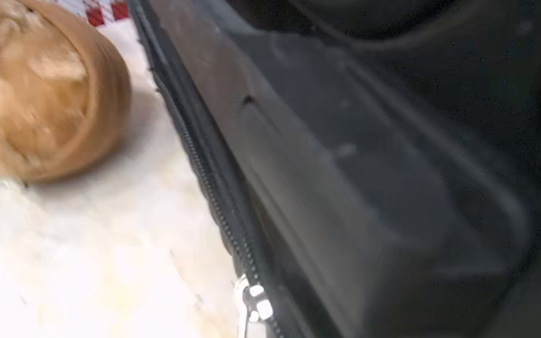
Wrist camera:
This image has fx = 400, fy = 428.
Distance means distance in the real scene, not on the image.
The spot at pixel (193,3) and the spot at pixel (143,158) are 8.8 inches apart.
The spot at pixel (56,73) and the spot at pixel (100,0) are 12.3 inches apart.
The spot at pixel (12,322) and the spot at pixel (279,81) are 8.3 inches apart.
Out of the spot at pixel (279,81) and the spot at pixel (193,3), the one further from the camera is the spot at pixel (193,3).
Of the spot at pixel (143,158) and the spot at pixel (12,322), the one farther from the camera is the spot at pixel (143,158).
